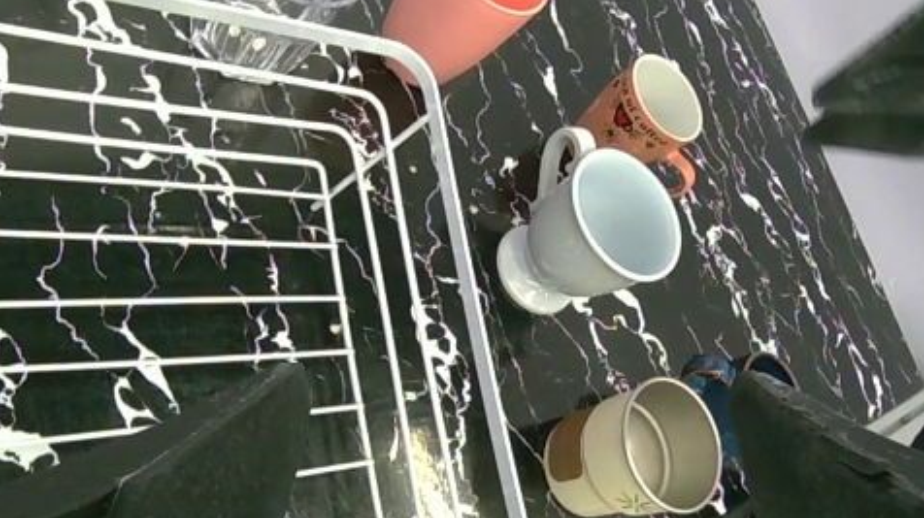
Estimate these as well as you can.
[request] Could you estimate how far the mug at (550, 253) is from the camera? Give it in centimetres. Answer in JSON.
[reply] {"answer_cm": 45.7}
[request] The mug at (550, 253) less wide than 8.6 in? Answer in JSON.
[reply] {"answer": true}
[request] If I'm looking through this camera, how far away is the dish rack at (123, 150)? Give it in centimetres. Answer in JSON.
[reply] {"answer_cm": 38.5}
